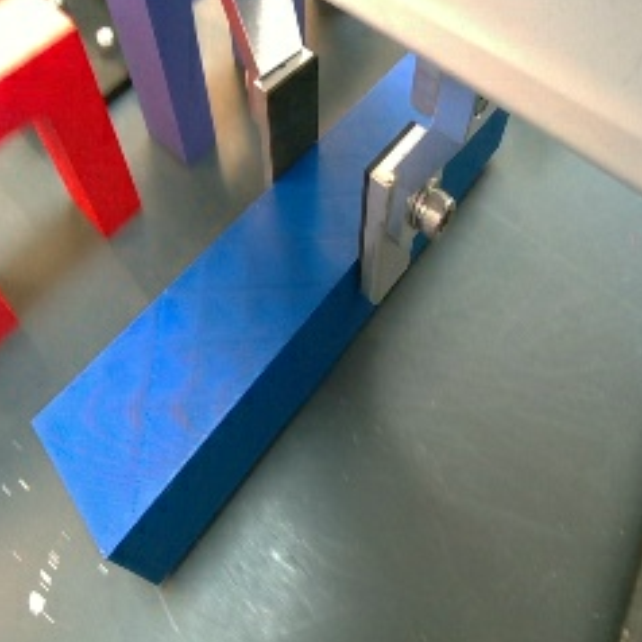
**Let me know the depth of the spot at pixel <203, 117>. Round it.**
Seen from the camera, the spot at pixel <203, 117> lies at a depth of 20 cm.

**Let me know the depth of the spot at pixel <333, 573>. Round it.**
Seen from the camera, the spot at pixel <333, 573> lies at a depth of 13 cm.

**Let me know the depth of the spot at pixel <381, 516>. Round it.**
Seen from the camera, the spot at pixel <381, 516> lies at a depth of 14 cm.

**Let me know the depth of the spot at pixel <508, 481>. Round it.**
Seen from the camera, the spot at pixel <508, 481> lies at a depth of 14 cm.

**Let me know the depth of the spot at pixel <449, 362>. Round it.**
Seen from the camera, the spot at pixel <449, 362> lies at a depth of 16 cm.

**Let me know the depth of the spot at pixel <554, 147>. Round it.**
Seen from the camera, the spot at pixel <554, 147> lies at a depth of 21 cm.

